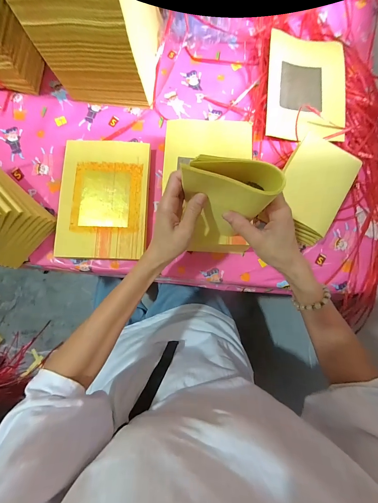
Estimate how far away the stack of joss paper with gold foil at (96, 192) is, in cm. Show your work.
Edge pixels: (103, 141), (103, 259)
Real size ≈ 23.0 cm
Size in pixels = 259 - 141 = 118 px
Focal length ≈ 230 px
Depth = focal length * real size / size in pixels = 230 * 23.0 / 118 = 44.8 cm
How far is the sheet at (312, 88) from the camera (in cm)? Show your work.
Edge pixels: (292, 36), (292, 141)
Real size ≈ 21.7 cm
Size in pixels = 141 - 36 = 105 px
Depth = focal length * real size / size in pixels = 230 * 21.7 / 105 = 47.5 cm
